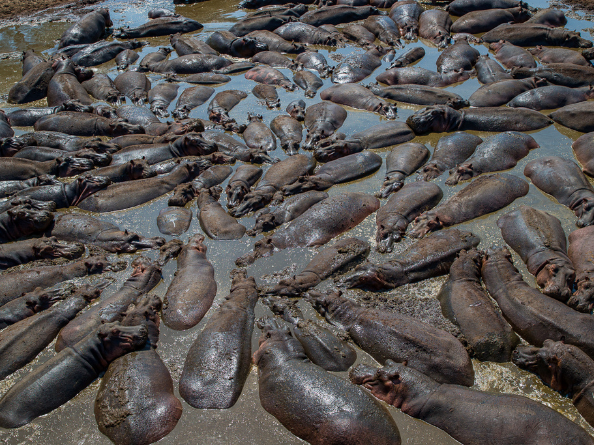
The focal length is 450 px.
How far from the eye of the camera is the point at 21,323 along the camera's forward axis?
563 centimetres

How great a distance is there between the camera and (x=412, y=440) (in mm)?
4089

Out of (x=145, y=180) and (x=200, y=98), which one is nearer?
(x=145, y=180)

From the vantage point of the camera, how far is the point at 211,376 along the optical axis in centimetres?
464

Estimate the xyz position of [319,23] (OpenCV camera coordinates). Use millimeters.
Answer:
(779, -6968, 15751)

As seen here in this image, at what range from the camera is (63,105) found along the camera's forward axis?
11402mm

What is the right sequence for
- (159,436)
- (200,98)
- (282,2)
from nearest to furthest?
(159,436) < (200,98) < (282,2)

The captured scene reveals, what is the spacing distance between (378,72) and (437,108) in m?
3.72

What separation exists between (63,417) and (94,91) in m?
10.1

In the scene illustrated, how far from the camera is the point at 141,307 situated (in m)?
5.56

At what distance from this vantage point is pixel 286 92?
11.8m

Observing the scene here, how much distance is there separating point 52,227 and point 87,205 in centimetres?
70

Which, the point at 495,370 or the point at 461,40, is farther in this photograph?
the point at 461,40

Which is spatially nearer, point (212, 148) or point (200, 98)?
point (212, 148)

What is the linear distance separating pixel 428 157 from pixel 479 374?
494cm

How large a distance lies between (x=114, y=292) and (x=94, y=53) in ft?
36.9

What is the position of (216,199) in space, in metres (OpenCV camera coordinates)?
(-1.41, -0.40, 7.94)

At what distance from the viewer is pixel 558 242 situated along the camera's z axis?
6018mm

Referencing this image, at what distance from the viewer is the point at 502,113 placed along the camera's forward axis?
921 centimetres

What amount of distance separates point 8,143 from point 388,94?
845 centimetres

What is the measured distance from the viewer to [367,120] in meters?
10.2

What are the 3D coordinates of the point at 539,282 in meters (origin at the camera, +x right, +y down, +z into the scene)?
(3.08, 0.76, 5.65)

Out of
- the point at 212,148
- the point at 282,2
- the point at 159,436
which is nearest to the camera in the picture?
the point at 159,436
